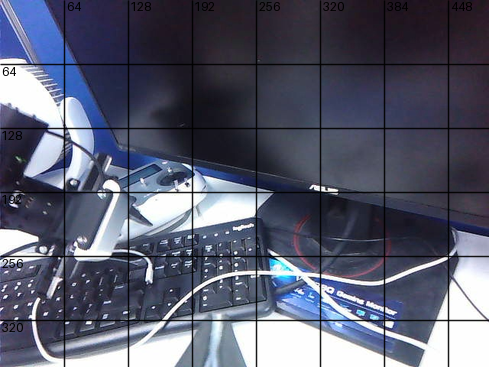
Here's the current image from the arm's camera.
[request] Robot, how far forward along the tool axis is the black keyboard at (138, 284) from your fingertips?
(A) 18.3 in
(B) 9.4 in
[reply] B
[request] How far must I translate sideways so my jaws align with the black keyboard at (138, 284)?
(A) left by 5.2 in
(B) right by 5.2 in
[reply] A
